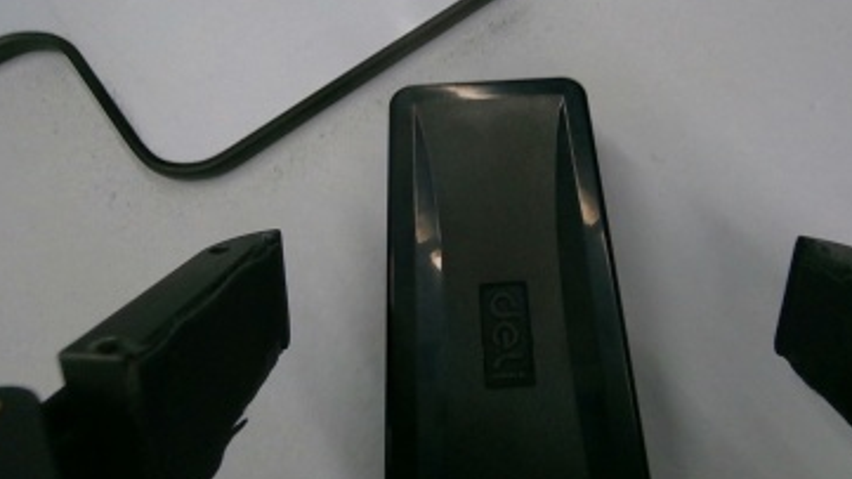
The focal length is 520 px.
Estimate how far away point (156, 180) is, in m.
0.149
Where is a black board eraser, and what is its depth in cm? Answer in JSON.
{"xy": [510, 409], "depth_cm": 10.0}
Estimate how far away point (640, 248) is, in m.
0.141
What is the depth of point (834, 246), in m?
0.081
